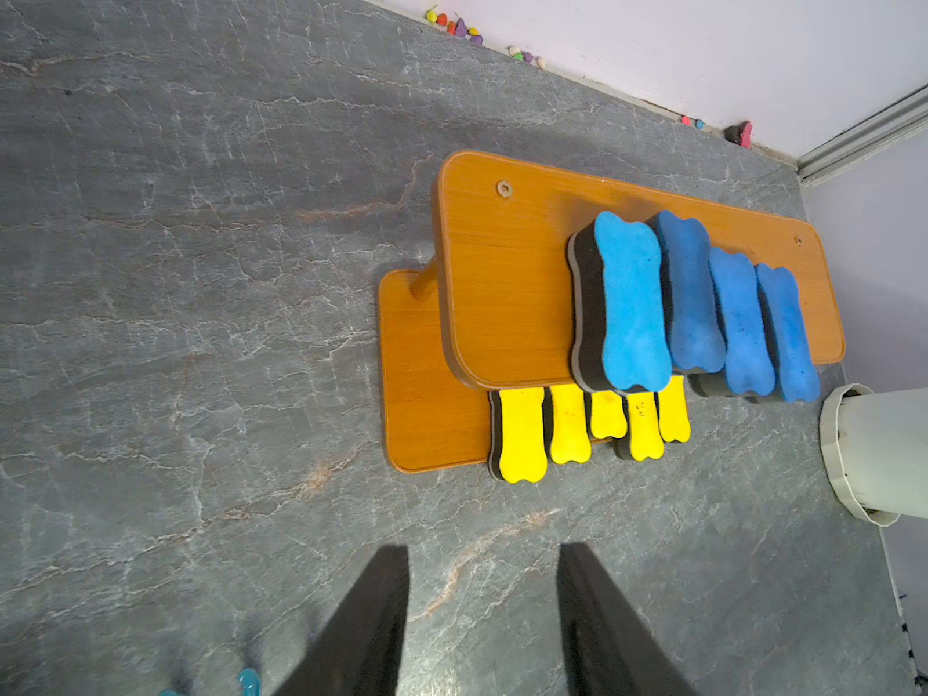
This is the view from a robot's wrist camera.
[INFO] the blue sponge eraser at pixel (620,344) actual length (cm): 7.1
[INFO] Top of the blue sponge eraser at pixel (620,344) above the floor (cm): 16.3
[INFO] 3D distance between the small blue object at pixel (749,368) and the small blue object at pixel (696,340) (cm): 3.9
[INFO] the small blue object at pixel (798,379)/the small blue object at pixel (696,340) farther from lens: small blue object at pixel (798,379)
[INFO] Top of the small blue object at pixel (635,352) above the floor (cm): 16.3
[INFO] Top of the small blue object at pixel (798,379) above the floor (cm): 16.4
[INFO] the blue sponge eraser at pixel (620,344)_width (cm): 3.8
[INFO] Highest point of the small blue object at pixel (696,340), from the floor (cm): 16.5
